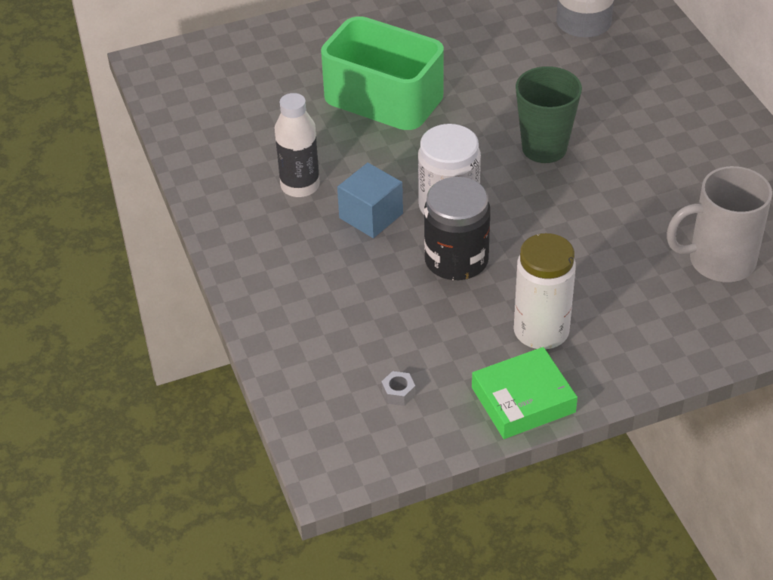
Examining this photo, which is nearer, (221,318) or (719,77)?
(221,318)

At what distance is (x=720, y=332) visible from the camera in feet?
5.490

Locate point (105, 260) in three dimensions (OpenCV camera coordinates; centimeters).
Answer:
(-57.8, -6.0, 308.2)

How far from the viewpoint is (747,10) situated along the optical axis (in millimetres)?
1907

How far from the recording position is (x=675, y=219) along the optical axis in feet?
5.518

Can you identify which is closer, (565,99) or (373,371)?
(373,371)

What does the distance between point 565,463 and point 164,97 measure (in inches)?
43.73

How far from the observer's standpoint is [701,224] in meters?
1.692

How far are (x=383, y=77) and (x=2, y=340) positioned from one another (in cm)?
135.6

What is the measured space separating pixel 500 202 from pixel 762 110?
38.1 centimetres

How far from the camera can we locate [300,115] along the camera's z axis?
1760mm

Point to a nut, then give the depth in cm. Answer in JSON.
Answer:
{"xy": [397, 381], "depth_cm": 162.7}

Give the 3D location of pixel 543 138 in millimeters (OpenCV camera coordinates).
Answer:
(193, -185, 1833)

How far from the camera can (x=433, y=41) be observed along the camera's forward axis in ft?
6.293

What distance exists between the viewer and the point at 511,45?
203.1cm

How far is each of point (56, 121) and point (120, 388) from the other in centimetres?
81.7

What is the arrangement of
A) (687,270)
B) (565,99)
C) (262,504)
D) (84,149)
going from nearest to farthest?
(687,270), (565,99), (262,504), (84,149)

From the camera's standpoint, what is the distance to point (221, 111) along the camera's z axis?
1.953m
